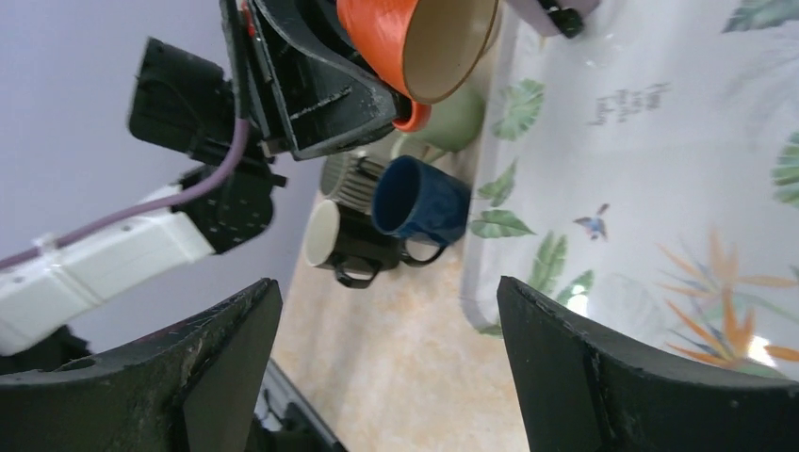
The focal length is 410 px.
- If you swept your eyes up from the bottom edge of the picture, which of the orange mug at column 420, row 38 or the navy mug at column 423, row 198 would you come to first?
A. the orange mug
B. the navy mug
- B. the navy mug
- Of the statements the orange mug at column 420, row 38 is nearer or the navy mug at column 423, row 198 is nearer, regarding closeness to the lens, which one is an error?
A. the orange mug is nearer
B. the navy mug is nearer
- B. the navy mug is nearer
